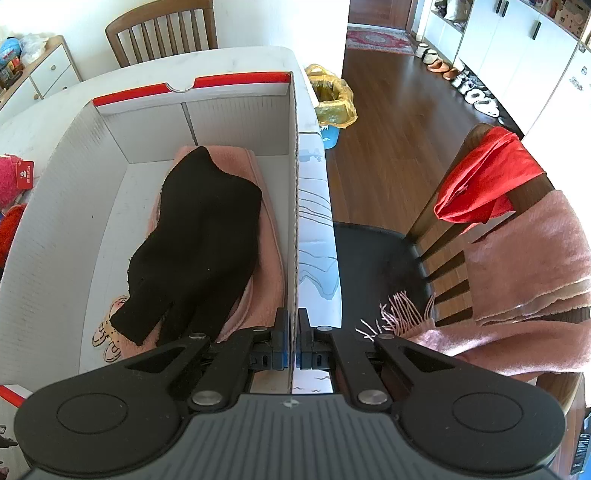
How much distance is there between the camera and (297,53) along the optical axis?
106.1 centimetres

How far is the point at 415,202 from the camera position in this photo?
3.788 feet

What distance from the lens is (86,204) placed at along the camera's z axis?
0.711 ft

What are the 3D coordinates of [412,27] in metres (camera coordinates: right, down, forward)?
(1.181, -2.162, 2.062)

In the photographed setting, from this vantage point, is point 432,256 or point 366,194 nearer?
point 432,256

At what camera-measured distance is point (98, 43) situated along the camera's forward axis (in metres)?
0.78

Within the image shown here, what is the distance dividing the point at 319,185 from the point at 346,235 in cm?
33.6

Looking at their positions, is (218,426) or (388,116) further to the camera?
(388,116)

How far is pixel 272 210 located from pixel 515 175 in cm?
33.5

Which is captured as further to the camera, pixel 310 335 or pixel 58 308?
pixel 58 308

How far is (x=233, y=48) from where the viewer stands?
0.43 m

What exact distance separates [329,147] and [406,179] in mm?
388

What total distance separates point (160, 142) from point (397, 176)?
1150mm

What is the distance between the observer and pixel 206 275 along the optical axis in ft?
0.59

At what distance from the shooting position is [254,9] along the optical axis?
841 mm

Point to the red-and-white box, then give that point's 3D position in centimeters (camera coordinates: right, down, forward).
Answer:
[233,121], at (-5.9, -11.4, 24.9)

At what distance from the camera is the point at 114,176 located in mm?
260

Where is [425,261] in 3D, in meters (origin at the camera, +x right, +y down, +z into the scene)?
(0.288, 0.047, 0.579)
